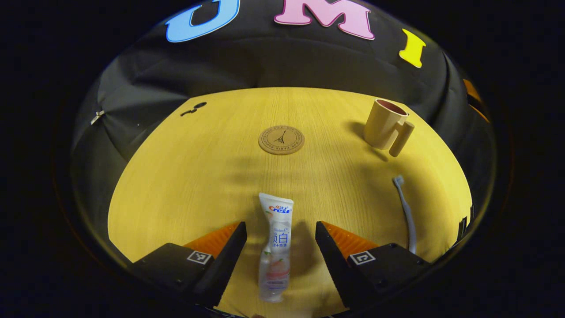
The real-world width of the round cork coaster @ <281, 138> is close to eighty-nine millimetres.
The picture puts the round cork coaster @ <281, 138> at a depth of two hundred seventy-eight millimetres.
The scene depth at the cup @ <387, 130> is two hundred twenty-three millimetres.
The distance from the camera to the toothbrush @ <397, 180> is two hundred two millimetres.
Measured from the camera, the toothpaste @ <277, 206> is one hundred fifty-two millimetres away.
